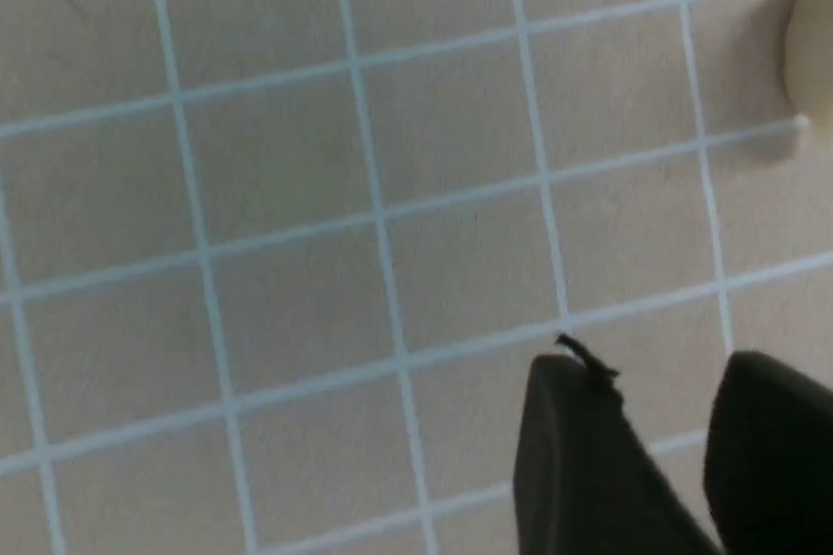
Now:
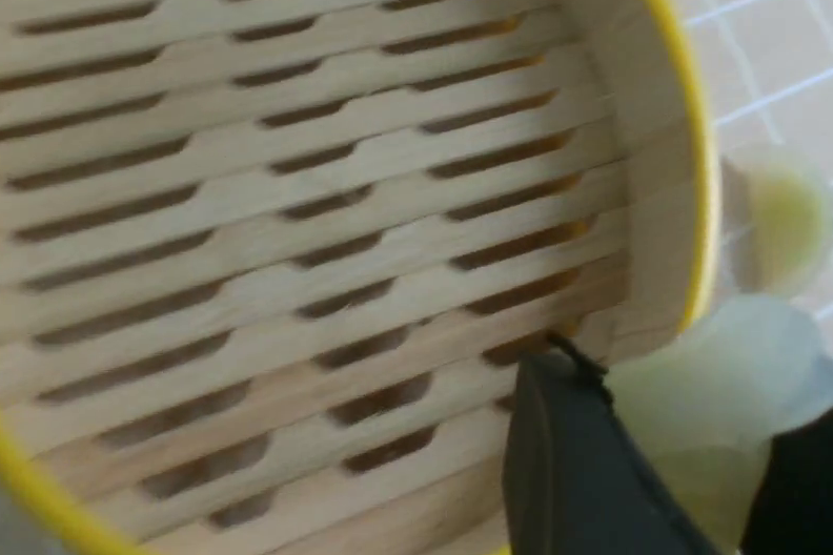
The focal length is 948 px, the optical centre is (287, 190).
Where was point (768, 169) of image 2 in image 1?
out of view
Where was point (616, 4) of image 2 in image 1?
out of view
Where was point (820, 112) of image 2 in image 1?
out of view
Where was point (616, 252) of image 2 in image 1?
out of view
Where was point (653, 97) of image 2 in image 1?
out of view
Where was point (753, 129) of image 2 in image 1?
out of view
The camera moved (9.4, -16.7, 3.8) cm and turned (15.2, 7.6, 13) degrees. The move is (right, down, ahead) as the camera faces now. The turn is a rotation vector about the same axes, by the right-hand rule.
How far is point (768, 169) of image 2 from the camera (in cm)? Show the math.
Same point in image 1: out of view, so can't triangulate
Estimated depth ≈ 38.2 cm
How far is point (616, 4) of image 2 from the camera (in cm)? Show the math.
Same point in image 1: out of view, so can't triangulate
Estimated depth ≈ 30.2 cm
